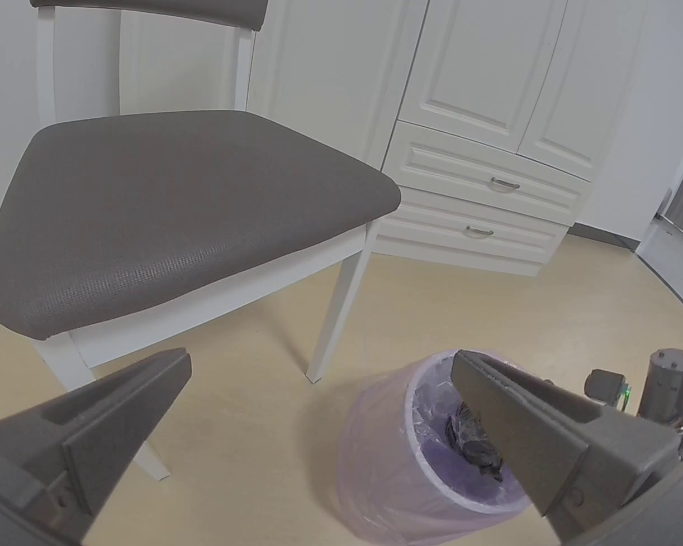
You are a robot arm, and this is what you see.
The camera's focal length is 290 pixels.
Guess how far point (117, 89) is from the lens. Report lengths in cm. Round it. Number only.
74
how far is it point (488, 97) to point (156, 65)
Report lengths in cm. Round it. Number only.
91
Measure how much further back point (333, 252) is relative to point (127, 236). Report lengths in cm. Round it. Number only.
17
